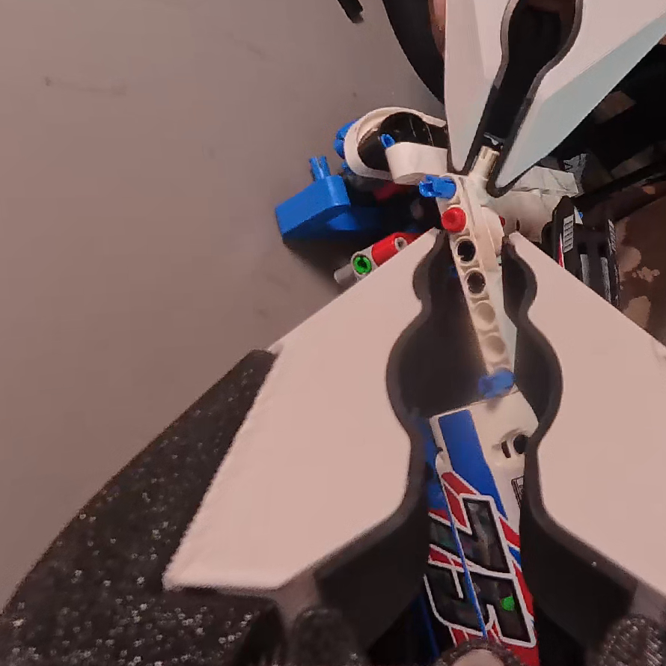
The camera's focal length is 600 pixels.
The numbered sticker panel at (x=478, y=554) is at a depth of 131 mm.
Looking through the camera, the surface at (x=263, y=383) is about 96 mm away.
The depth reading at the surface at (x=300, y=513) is 75 mm.
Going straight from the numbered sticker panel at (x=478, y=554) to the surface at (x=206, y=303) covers 83 mm.
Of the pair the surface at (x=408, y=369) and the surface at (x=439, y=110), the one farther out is the surface at (x=439, y=110).
